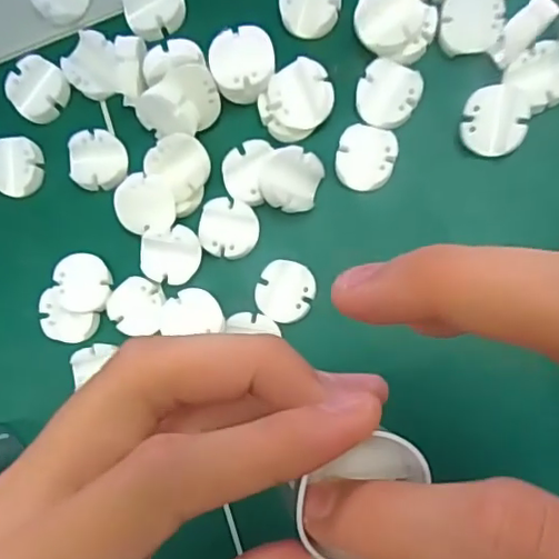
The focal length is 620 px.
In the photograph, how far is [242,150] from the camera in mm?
294

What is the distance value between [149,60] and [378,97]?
0.333 ft

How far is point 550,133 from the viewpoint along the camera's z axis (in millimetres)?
288

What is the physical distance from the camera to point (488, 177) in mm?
290

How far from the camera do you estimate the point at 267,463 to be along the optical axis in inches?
4.38

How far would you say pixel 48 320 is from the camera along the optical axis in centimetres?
29.3

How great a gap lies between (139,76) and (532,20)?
0.540 ft

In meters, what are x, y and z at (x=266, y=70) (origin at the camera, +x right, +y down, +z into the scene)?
(-0.006, -0.088, 0.288)

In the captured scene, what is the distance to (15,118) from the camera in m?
0.310

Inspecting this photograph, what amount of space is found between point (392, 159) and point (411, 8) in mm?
61

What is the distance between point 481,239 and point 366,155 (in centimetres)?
6.4

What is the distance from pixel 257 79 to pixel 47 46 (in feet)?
0.346

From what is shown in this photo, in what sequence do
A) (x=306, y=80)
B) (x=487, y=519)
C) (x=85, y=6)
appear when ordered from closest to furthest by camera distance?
1. (x=487, y=519)
2. (x=306, y=80)
3. (x=85, y=6)

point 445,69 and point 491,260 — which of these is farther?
point 445,69

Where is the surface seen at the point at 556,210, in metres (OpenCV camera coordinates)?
(0.120, -0.028, 0.285)

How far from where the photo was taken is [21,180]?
0.304m

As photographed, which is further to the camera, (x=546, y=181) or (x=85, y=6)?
(x=85, y=6)

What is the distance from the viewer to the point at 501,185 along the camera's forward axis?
289 mm

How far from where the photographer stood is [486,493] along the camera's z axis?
0.310ft

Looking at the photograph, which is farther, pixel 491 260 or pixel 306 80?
pixel 306 80

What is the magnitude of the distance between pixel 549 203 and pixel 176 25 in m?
0.188

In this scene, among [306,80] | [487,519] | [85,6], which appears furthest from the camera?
[85,6]

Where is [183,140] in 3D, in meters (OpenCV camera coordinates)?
(-0.042, -0.059, 0.285)
